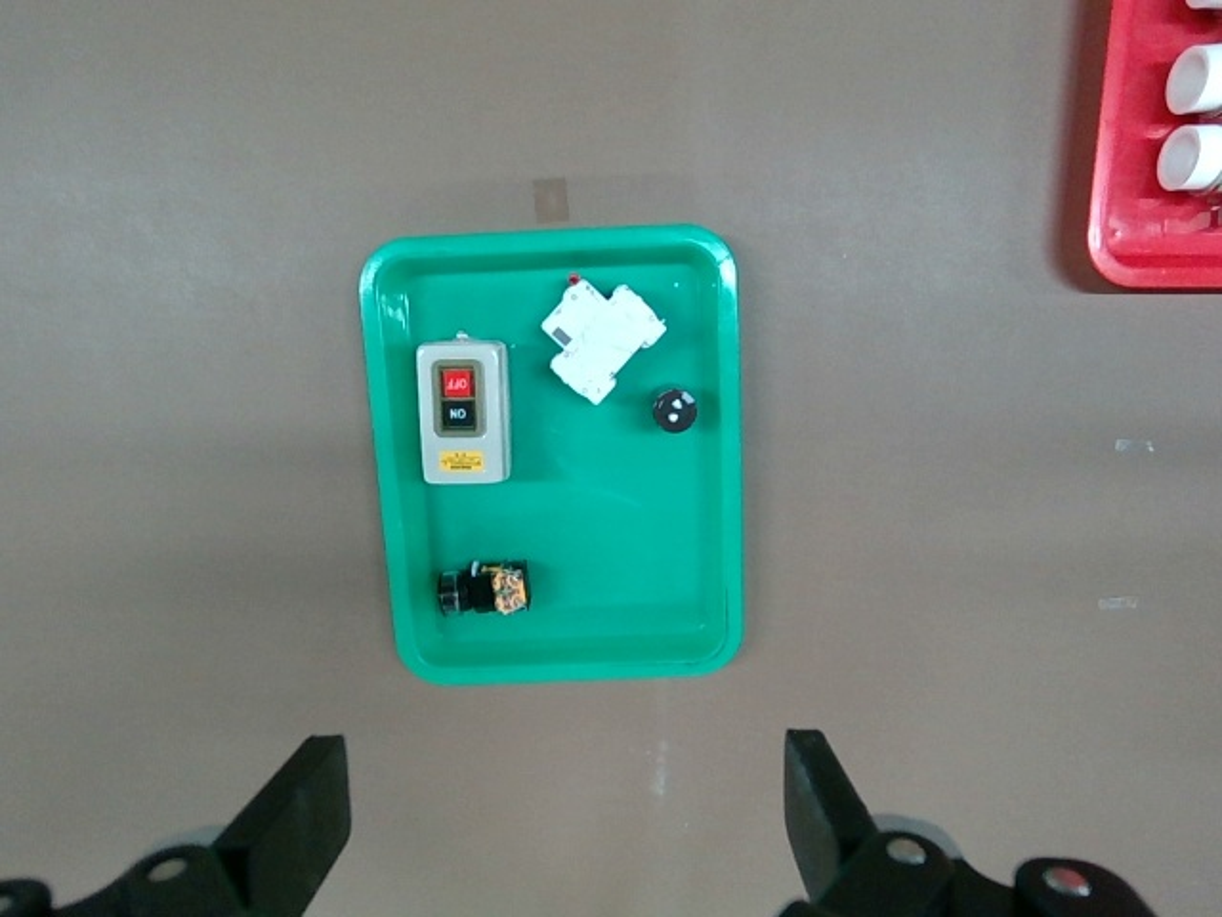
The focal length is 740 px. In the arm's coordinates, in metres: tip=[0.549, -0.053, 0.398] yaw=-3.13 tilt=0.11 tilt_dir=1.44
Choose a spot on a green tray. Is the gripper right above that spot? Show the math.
Green tray: pixel (621, 511)
Going straight down, the gripper lands at: (611, 443)
Error right in the image ≈ 0.006 m
Error up in the image ≈ -0.053 m
Image right, in the arm's axes = (cos(yaw), sin(yaw)) = (cos(-3.13), sin(-3.13)) = (-1.000, -0.012)
Image up, in the arm's axes = (-sin(yaw), cos(yaw)) = (0.012, -1.000)
Move = error right × image right + error up × image up = 0.006 × (-1.000, -0.012) + (-0.053) × (0.012, -1.000) = (-0.007, 0.053) m
Target = tip + move = (0.549, -0.053) + (-0.007, 0.053) = (0.542, 0.000) m
Length of the move = √((-0.007)² + 0.053²) = 0.053 m
Lined up (within 0.02 m)? 0.053 ≥ 0.02, so no
